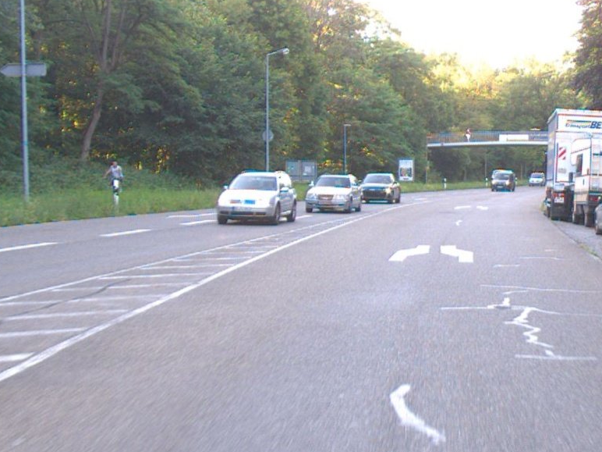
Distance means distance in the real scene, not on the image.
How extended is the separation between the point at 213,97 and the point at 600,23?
77.1 feet

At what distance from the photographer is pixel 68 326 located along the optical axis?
42.1ft

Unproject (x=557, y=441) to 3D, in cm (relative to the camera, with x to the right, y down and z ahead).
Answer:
(150, 121, 733)

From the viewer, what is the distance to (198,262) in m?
21.5

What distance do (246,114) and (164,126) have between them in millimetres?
5820

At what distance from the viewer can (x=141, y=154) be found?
229ft

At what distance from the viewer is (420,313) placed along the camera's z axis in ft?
46.0

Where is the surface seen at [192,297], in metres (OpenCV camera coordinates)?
(-1.29, 0.83, 15.74)

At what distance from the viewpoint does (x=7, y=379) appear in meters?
9.70

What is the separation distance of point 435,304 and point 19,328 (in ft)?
15.9

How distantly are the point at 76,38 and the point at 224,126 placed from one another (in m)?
14.2

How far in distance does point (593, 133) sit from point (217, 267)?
21442mm

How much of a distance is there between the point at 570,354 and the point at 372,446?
156 inches

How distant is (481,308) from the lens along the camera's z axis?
14.4 m

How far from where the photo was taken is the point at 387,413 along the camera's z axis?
8190 mm

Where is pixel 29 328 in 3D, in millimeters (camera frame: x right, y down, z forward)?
(-2616, 935, 12776)

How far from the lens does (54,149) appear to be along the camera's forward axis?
6726 cm

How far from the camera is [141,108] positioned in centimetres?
6338
